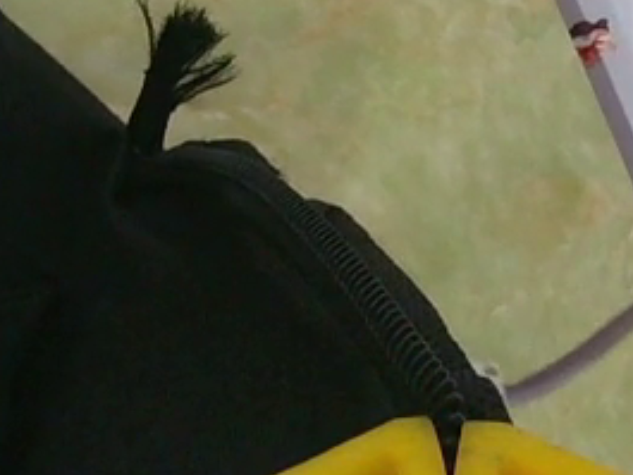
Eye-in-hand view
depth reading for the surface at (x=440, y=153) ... 52.8 centimeters
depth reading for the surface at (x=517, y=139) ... 58.6 centimeters
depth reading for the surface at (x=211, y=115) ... 42.4 centimeters
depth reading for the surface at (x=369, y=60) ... 50.6 centimeters
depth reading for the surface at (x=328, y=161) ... 46.5 centimeters
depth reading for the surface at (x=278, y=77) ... 45.7 centimeters
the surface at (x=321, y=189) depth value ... 45.8 centimeters
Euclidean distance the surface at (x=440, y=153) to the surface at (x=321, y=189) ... 10.0 centimeters
